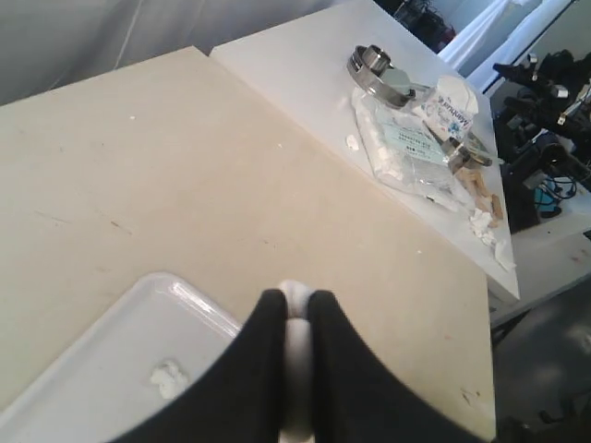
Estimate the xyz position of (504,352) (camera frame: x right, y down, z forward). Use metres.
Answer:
(1.051, 0.757, 2.296)

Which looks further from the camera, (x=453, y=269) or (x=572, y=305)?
(x=572, y=305)

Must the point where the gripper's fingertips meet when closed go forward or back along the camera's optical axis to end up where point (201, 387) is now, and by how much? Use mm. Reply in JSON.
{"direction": "back", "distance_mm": 46}

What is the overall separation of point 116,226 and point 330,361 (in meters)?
0.419

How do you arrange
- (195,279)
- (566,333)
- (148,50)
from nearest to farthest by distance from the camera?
1. (195,279)
2. (148,50)
3. (566,333)

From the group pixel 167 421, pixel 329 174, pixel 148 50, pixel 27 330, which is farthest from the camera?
pixel 148 50

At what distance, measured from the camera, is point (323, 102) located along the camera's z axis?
965 mm

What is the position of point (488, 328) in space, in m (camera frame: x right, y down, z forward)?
(0.313, 0.205, 0.738)

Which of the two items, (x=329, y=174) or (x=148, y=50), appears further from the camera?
(x=148, y=50)

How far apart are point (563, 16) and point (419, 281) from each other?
11.622 ft

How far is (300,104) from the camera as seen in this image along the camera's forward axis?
0.894 m

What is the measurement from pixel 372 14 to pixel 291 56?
1042 mm

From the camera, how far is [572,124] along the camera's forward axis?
50.09 inches

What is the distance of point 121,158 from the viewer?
0.528 meters

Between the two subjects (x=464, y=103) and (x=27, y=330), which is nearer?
(x=27, y=330)

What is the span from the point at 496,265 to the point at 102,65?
2.685ft

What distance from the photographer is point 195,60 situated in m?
0.794

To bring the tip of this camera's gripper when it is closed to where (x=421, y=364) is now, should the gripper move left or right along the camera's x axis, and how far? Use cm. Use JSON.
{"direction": "right", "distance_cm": 16.0}

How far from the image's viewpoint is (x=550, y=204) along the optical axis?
1.518m

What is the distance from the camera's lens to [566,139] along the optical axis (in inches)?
51.64

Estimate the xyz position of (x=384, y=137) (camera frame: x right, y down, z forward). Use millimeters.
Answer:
(180, -126, 910)

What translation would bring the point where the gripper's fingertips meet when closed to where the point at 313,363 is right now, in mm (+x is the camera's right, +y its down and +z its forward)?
(2, -3, -38)

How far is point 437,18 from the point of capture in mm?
4866

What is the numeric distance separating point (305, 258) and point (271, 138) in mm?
248

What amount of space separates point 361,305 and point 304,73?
1.983ft

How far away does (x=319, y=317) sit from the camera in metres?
0.100

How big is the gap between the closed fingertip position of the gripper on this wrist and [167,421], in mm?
60
